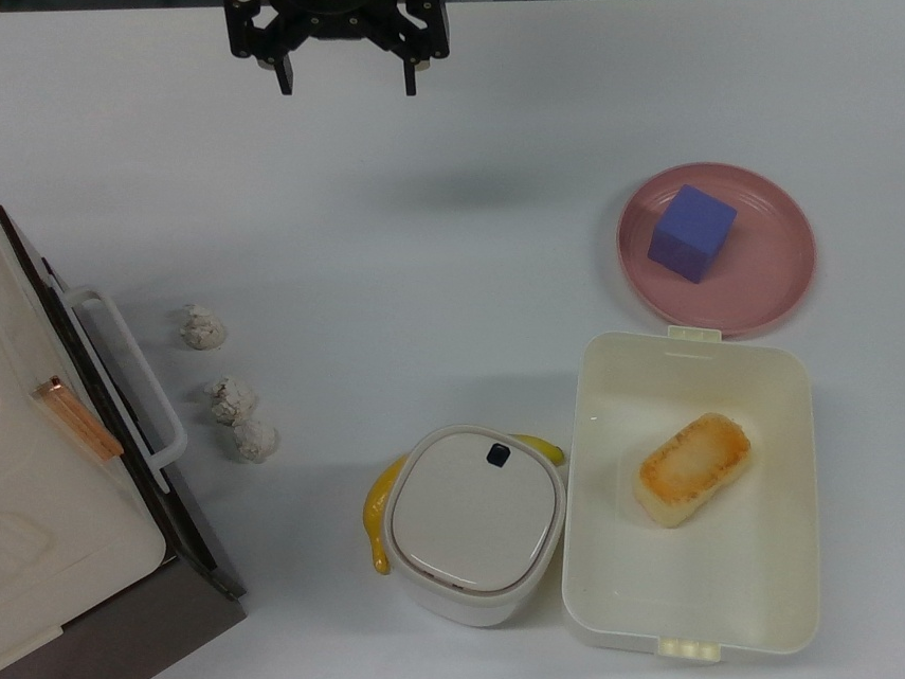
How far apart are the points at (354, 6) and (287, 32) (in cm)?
7.1
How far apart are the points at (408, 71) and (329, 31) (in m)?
0.066
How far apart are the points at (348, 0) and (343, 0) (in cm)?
0.4
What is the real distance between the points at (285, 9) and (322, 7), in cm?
5.1
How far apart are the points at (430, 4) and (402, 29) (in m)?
0.054
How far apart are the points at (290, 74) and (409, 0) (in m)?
0.128
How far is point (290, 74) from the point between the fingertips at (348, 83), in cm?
4.4
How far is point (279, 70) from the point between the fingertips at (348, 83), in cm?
5.5
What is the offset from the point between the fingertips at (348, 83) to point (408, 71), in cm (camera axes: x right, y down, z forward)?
4.8, 0.0, -2.9
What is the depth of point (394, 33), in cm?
65.8
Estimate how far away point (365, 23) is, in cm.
63.5
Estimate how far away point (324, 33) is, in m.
0.652
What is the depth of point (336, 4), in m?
0.592
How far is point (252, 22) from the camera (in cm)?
66.8
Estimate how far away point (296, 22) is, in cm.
63.8
